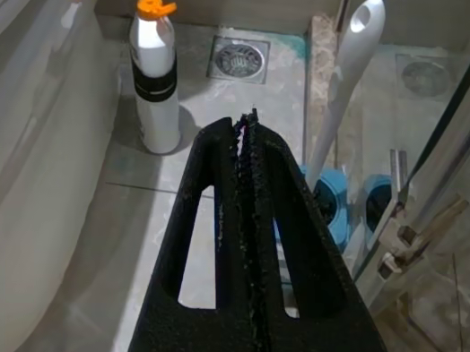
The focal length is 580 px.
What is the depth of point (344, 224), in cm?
60.2
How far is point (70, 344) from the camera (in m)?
0.73
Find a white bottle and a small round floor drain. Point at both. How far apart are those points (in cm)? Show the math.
White bottle: pixel (152, 30), depth ≈ 68.4 cm
Small round floor drain: pixel (239, 60), depth ≈ 96.7 cm
Offset across the image ≈ 13.4 cm
Depth offset = 96.7 - 68.4 = 28.3 cm
Distance = √(offset across the image² + depth offset²) = √(13.4² + 28.3²) = 31.3 cm
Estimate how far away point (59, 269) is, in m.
0.77
